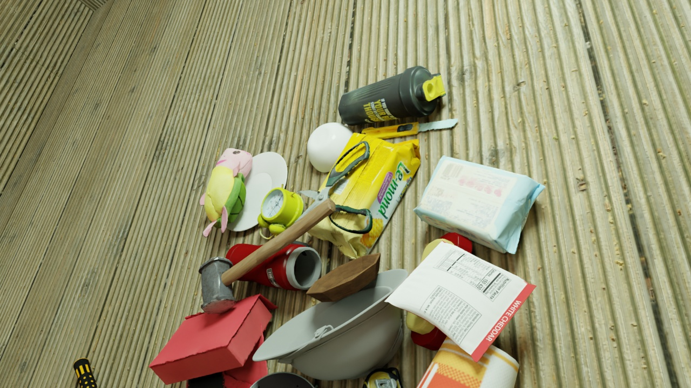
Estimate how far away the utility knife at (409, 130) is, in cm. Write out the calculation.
Edges: (362, 133), (457, 123)
True span across the line of sight ~ 18.7 cm
Span in pixels = sqrt((457 - 362)**2 + (133 - 123)**2) = 96 px
Focal length ~ 500 px
Depth = focal length * true span / span in pixels = 500 * 18.7 / 96 = 97.4 cm
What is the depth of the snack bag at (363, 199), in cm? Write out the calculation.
Edges: (416, 139), (344, 255)
True span across the line of sight ~ 25.5 cm
Span in pixels = sqrt((416 - 344)**2 + (255 - 139)**2) = 137 px
Depth = focal length * true span / span in pixels = 500 * 25.5 / 137 = 93.1 cm
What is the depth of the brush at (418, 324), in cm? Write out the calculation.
Edges: (455, 232), (420, 346)
True span across the line of sight ~ 17.4 cm
Span in pixels = sqrt((455 - 420)**2 + (346 - 232)**2) = 119 px
Depth = focal length * true span / span in pixels = 500 * 17.4 / 119 = 73.1 cm
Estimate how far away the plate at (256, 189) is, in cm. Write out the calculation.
Edges: (273, 151), (244, 231)
True span across the line of sight ~ 19.7 cm
Span in pixels = sqrt((273 - 244)**2 + (231 - 151)**2) = 85 px
Depth = focal length * true span / span in pixels = 500 * 19.7 / 85 = 115.9 cm
